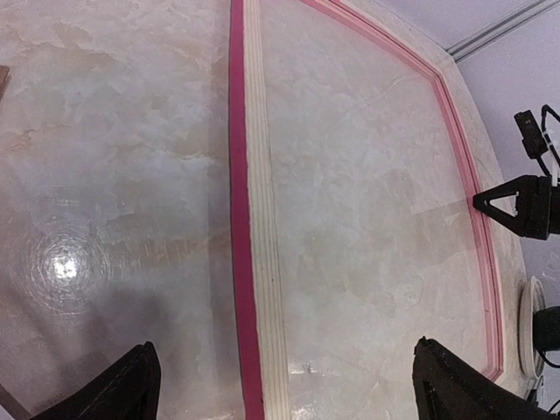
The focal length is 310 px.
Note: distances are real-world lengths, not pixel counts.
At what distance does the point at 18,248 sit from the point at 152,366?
0.244 feet

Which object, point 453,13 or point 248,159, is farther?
point 453,13

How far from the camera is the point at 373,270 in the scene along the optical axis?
0.204 meters

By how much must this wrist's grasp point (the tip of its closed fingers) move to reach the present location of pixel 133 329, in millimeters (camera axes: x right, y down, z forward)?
(-64, 0, 20)

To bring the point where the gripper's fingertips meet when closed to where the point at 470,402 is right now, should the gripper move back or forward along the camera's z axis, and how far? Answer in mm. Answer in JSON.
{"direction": "back", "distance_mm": 38}

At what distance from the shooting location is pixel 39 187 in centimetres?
10.6

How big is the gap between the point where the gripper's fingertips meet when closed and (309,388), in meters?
0.075

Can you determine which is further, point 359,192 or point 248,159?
point 359,192

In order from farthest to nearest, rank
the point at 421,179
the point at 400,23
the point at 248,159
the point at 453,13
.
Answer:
the point at 453,13, the point at 400,23, the point at 421,179, the point at 248,159

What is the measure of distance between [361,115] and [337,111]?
0.102ft

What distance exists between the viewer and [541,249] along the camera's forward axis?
482mm

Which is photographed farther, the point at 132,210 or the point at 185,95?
the point at 185,95

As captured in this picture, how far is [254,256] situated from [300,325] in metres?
0.053

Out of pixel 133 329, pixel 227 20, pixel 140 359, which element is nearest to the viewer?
pixel 140 359

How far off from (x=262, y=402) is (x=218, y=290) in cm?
5.7

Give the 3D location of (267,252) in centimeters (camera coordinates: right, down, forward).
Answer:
(-0.6, 1.9, 14.1)

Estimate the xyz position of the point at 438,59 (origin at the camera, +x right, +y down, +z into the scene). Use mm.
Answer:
(288, -275, 467)

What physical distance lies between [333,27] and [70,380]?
1.140 ft

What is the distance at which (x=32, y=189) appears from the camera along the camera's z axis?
0.104m

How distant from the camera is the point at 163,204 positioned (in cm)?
13.8

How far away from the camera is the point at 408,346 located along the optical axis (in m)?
0.205

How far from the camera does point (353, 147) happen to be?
0.754ft

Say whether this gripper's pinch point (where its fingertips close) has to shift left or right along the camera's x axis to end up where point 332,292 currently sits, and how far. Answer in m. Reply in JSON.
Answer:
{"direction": "right", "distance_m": 0.030}

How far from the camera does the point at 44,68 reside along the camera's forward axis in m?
0.115

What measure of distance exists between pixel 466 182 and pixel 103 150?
0.387 meters

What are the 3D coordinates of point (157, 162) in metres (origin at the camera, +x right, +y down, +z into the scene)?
(-0.060, -0.024, 0.141)

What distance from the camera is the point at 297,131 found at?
0.656 feet
